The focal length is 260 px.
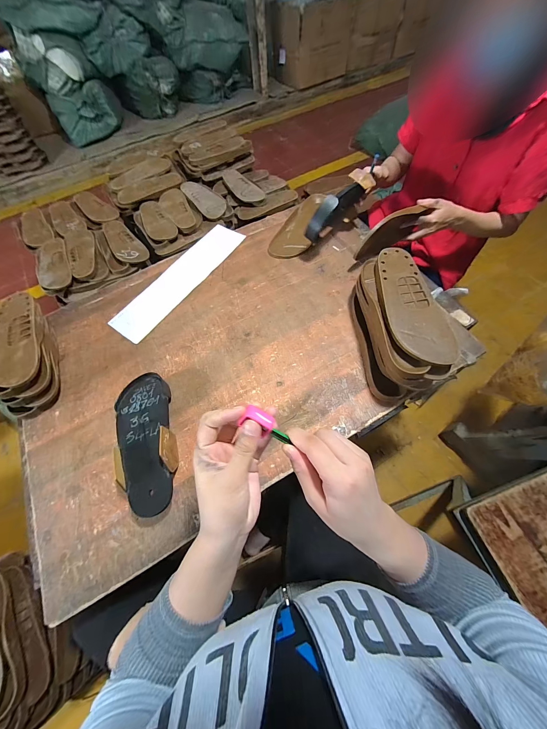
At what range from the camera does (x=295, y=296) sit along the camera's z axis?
2.012ft

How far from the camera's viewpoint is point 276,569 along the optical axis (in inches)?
24.55

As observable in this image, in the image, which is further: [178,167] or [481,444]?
[178,167]

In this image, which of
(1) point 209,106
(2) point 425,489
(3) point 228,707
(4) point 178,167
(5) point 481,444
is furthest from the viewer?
(1) point 209,106

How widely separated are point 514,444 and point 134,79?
2.978m

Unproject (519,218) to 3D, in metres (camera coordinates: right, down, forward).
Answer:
(0.652, -0.389, 0.701)

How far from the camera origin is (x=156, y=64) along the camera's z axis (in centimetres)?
179.8

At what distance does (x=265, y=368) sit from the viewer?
1.757ft

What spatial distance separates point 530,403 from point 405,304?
0.512m

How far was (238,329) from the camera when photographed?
0.579 m

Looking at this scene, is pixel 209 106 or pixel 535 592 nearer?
pixel 535 592

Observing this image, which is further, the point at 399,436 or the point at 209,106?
the point at 209,106

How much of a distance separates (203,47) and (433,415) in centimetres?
279.9

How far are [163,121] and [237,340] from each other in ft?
8.176

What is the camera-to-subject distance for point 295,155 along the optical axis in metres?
1.833

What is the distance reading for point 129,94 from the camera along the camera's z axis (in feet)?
6.311

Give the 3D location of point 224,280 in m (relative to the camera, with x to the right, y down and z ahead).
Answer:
(-0.121, -0.208, 0.646)

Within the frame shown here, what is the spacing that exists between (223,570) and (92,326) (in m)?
0.581

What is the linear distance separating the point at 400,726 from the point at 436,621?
0.082 meters

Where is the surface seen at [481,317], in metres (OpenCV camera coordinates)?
(1.027, -0.231, 1.306)

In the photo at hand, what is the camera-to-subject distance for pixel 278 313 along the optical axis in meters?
0.593

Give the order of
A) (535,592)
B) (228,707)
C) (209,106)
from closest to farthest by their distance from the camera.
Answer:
(228,707) < (535,592) < (209,106)

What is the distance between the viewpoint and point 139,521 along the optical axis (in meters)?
0.423
